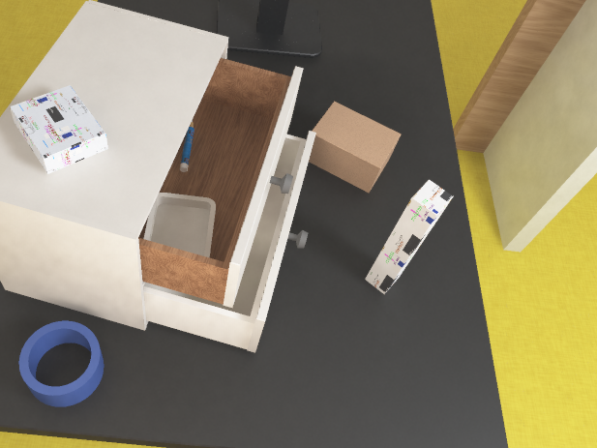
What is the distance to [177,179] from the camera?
797mm

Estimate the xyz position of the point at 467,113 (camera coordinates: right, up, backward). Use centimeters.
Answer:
(62.3, 40.8, -216.5)

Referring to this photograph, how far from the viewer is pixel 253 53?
116.1 centimetres

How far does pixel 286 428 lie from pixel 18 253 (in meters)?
0.409

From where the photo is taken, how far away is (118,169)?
0.649 m

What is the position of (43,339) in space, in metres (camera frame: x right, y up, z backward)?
(-0.330, -0.149, -0.726)

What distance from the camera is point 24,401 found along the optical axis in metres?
0.717

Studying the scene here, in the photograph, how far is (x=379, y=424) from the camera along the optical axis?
2.584 feet

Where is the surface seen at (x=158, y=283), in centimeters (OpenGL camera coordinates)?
(-17.3, -7.3, -69.9)

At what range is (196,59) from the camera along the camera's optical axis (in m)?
0.773

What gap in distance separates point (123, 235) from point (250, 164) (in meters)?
0.279

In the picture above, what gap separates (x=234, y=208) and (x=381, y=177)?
0.348 m

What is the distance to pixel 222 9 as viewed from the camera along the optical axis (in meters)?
1.208

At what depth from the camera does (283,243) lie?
78.3 cm

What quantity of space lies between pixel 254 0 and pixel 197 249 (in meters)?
0.727

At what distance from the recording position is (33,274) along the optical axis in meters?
0.729
